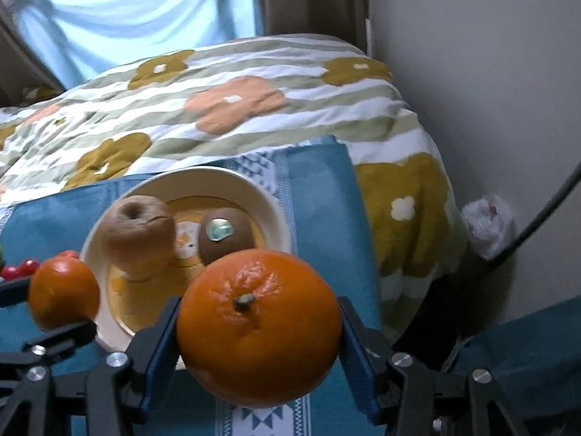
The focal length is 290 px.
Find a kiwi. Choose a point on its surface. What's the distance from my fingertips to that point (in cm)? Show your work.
Where the fingertips would meet: pixel (259, 308), depth ≈ 12.9 cm
Kiwi: pixel (226, 233), depth ≈ 22.9 cm
Forward = object depth - fingertip depth = 22.9 - 12.9 = 10.0 cm
Right of the fingertips ≈ -2.6 cm
Down from the fingertips ≈ -3.3 cm
Total distance = √(forward² + right² + down²) = √(10.0² + (-2.6)² + (-3.3)²) = 10.8 cm
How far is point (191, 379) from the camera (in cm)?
20.6
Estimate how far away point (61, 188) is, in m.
0.691
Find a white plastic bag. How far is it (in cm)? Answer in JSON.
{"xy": [488, 216], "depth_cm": 53.7}
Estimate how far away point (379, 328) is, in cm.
20.0
